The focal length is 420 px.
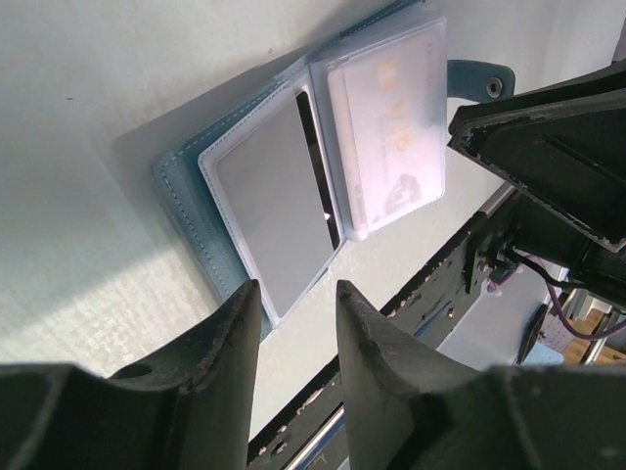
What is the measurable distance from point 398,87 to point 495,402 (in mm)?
165

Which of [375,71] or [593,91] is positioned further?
[593,91]

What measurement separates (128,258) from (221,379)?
87 millimetres

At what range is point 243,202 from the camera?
0.503 ft

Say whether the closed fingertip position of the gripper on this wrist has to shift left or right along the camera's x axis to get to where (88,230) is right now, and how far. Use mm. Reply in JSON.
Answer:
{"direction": "left", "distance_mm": 65}

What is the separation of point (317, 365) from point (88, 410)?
248 millimetres

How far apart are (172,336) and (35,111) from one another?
0.099 metres

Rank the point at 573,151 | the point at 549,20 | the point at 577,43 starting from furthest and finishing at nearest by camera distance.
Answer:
the point at 577,43 > the point at 549,20 > the point at 573,151

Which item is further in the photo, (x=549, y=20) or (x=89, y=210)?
(x=549, y=20)

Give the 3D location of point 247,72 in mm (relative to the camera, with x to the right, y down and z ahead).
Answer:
(-24, -58, 150)

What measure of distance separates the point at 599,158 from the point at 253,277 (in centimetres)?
15.0

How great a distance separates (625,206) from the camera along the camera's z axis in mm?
178

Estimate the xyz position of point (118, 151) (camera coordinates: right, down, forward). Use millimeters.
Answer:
(-60, -26, 127)

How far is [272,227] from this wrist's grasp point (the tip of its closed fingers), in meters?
0.031

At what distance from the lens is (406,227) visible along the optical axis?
290 mm

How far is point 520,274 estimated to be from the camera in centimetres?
59.6

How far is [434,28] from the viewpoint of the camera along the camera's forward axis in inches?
6.88

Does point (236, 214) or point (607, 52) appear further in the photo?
point (607, 52)

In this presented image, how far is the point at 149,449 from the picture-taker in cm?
4.9

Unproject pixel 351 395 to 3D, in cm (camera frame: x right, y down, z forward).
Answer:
(0.9, 3.7, 9.8)

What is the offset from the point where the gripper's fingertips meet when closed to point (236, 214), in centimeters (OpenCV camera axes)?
(-2.2, -2.6, 0.3)

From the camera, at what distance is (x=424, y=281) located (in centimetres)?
34.5

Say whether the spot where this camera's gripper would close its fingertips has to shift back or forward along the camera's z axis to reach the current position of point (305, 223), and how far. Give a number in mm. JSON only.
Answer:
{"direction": "forward", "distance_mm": 35}

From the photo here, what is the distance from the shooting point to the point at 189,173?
141 mm

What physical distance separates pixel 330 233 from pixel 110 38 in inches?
4.77

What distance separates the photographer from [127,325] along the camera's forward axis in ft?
0.504

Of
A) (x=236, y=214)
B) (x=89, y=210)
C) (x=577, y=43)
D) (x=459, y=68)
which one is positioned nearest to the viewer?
(x=89, y=210)
